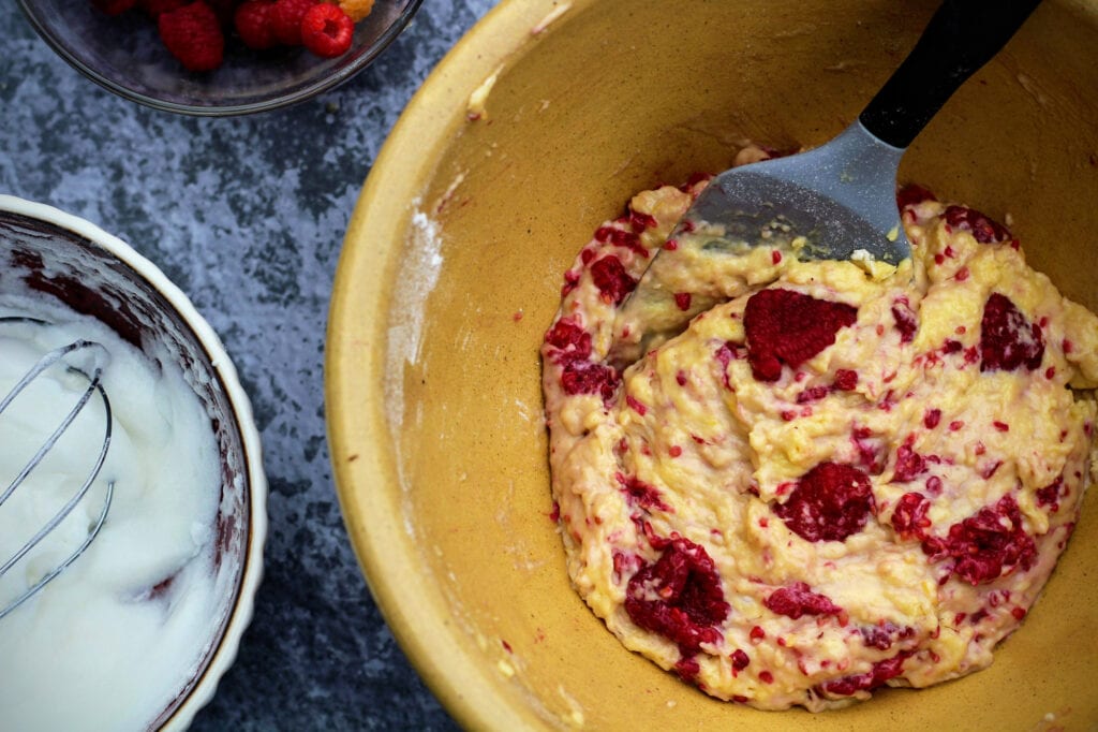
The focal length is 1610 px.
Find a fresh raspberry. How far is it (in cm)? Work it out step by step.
Pixel: (679, 597)
Edges: (664, 551), (697, 650)
Apparent size = √((697 - 664)² + (650 - 551)²) = 104 px
Physical size ≈ 2.4 cm
Distance = focal length × physical size / apparent size = 1610 × 2.4 / 104 = 37.2 cm
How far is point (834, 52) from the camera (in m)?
0.371
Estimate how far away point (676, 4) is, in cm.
35.7
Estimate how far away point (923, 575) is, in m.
0.366
